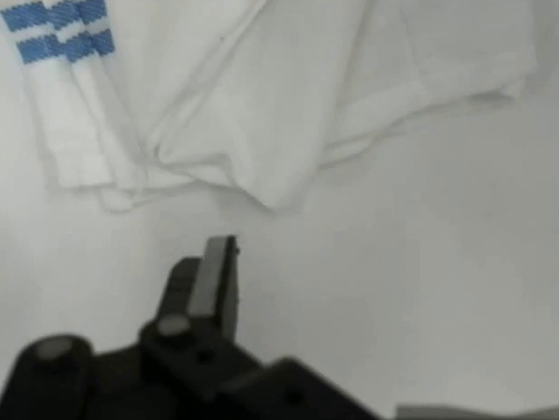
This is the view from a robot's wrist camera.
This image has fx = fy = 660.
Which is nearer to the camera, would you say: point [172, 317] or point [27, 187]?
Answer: point [172, 317]
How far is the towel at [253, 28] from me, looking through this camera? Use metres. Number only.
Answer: 0.279
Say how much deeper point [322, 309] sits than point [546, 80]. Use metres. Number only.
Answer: 0.048
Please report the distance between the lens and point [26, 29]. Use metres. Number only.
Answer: 0.285
